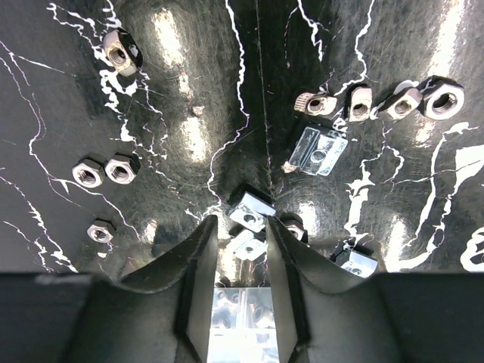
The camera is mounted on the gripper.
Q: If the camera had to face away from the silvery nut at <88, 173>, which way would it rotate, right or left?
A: right
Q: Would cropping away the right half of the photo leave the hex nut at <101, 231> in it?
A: yes
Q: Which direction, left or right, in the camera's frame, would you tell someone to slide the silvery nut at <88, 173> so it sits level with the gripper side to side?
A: right
